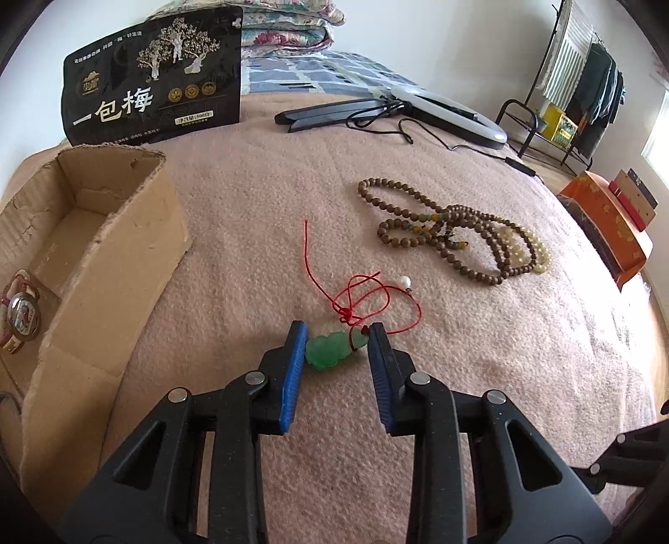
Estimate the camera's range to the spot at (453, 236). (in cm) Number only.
18.8
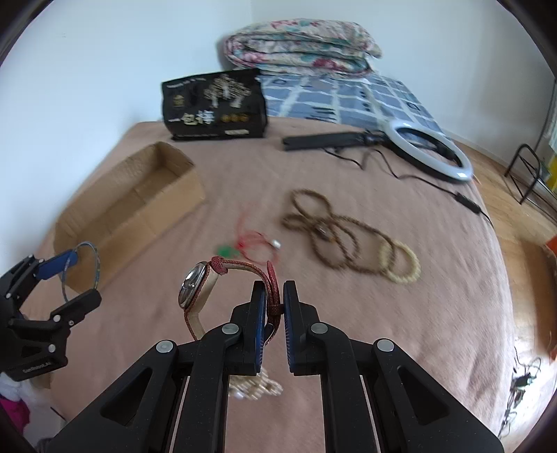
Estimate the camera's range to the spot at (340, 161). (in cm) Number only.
35.9
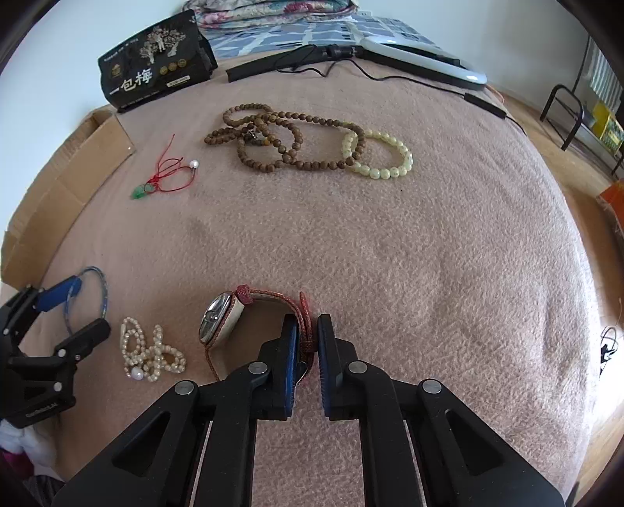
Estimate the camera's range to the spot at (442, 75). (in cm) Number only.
23.6
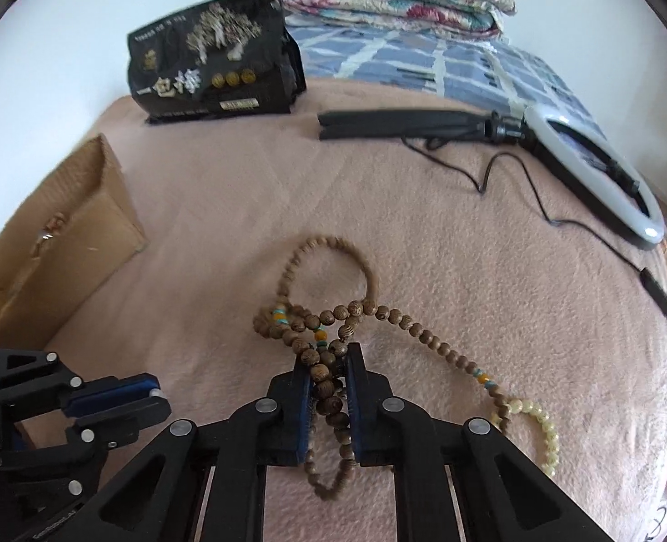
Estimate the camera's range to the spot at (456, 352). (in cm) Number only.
12.8
